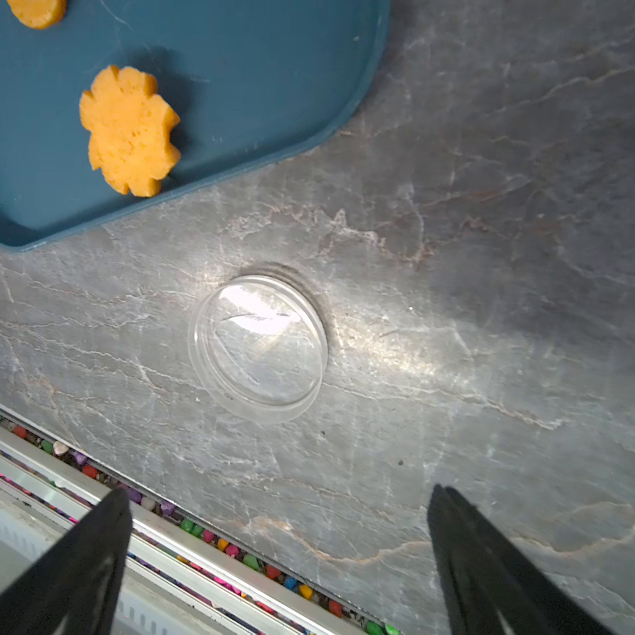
Relative to where the hand is now, is the lid left or right?
(1) left
(2) right
1
What's the lateral misalignment of the blue tray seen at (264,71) relative to the jaws?
0.3 inches to the left
For the hand to aim right at the blue tray, up or down according to its camera?
(1) down
(2) up
2
Estimate how much forward motion is left before the fingertips draw level with the lid.
(1) 9.9 inches
(2) 5.6 inches
(3) 1.8 inches
(4) 3.2 inches
4
